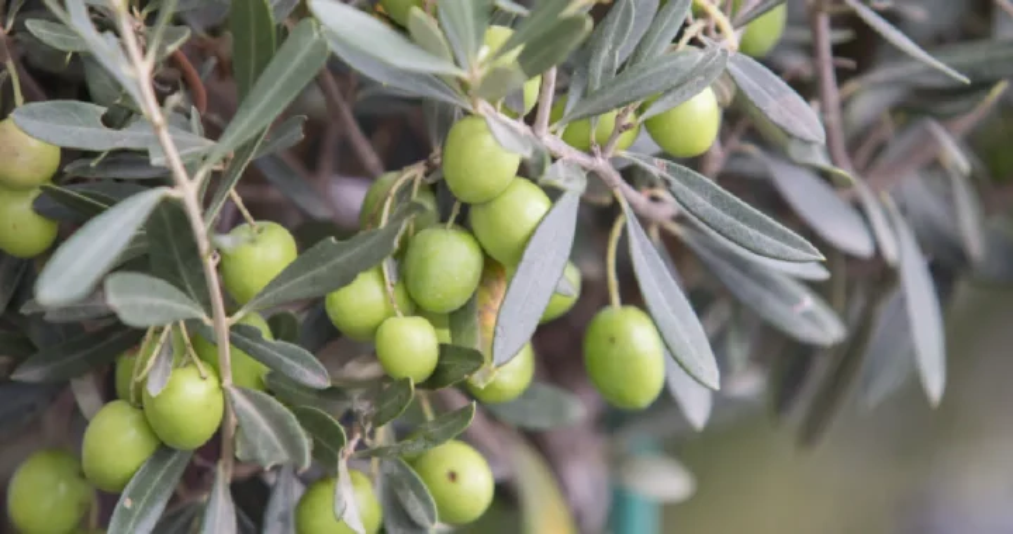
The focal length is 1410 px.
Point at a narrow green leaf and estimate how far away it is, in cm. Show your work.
Pixel: (93, 131)
Edge pixels: (11, 115), (211, 145)
Size in the image = sqrt((211 - 11)**2 + (145 - 115)**2) = 202 px
Actual size ~ 4.0 cm
Distance = focal length * actual size / size in the image = 1410 * 4.0 / 202 = 27.9 cm
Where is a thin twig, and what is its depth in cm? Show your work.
Pixel: (192, 214)
Edge pixels: (124, 3), (230, 475)
Size in the image = sqrt((230 - 124)**2 + (475 - 3)**2) = 484 px
Actual size ~ 9.2 cm
Distance = focal length * actual size / size in the image = 1410 * 9.2 / 484 = 26.8 cm
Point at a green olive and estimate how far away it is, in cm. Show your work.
Pixel: (510, 221)
Edge pixels: (486, 252), (536, 186)
Size in the image = sqrt((536 - 486)**2 + (252 - 186)**2) = 83 px
Actual size ~ 1.7 cm
Distance = focal length * actual size / size in the image = 1410 * 1.7 / 83 = 28.9 cm
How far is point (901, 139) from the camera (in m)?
0.439
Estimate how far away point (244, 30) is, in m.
0.282
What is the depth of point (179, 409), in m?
0.281
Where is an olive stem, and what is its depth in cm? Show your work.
Pixel: (612, 259)
Edge pixels: (612, 307), (621, 200)
Size in the image = sqrt((621 - 612)**2 + (307 - 200)**2) = 107 px
Actual size ~ 2.5 cm
Distance = focal length * actual size / size in the image = 1410 * 2.5 / 107 = 32.9 cm
